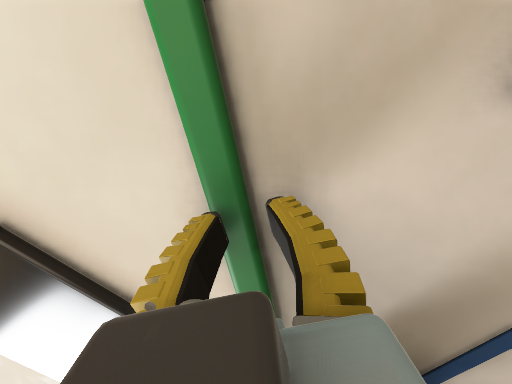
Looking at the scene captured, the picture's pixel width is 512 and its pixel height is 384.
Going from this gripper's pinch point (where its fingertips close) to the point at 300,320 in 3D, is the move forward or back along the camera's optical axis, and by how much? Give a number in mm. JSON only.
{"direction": "back", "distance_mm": 84}

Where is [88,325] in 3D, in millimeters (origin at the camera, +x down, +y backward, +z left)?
(147, -217, 185)

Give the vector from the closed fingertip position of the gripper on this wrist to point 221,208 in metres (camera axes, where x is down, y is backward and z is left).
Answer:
(-0.011, -0.009, 0.019)

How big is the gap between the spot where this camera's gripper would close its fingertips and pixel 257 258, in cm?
4.3

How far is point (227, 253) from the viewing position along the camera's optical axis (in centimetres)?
16.5

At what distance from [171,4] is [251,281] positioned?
0.197 meters

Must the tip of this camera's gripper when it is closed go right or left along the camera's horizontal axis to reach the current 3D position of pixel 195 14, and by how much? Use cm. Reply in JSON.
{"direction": "left", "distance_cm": 2.6}

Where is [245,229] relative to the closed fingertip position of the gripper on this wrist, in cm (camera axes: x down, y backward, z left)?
(0.6, -1.5, 0.2)

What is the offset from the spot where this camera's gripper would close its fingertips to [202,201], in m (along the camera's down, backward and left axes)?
(-0.015, -0.028, 0.039)

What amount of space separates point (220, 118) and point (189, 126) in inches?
0.84

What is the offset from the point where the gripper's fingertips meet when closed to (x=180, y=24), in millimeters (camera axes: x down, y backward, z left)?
(-116, 32, 35)

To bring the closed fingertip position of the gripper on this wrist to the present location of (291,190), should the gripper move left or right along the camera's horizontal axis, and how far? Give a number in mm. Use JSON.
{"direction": "right", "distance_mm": 36}

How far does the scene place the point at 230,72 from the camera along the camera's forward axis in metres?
0.132

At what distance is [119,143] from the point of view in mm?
154

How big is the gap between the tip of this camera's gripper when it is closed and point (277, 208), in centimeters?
3.0

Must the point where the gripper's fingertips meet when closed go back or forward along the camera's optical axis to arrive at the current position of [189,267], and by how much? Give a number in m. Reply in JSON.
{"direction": "back", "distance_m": 0.047}

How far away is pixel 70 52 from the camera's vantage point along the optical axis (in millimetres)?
133

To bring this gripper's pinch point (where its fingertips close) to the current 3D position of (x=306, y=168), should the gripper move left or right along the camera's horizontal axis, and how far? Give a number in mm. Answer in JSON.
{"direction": "right", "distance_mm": 46}

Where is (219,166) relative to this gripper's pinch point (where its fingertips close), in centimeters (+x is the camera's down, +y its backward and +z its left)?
(-4.1, 0.3, 1.9)
